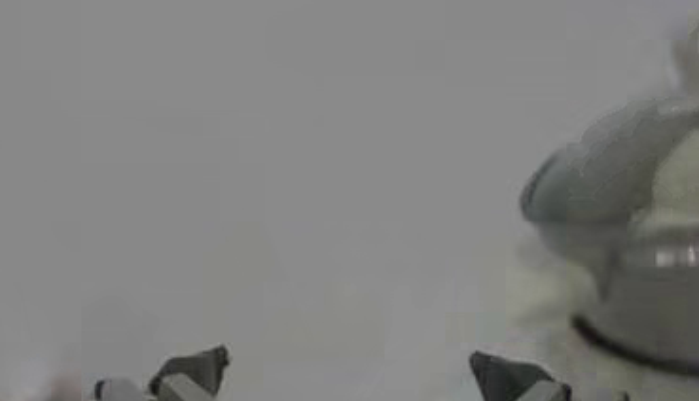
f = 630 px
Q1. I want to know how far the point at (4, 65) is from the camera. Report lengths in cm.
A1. 60.9

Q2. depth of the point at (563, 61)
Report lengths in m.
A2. 0.623

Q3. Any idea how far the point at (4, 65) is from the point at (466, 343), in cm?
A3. 55.6

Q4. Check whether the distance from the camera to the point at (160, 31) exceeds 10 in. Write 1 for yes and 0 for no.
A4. 1

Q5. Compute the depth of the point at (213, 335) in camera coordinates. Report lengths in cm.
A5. 66.3

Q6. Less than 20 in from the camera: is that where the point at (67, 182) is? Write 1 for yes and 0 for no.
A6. 0

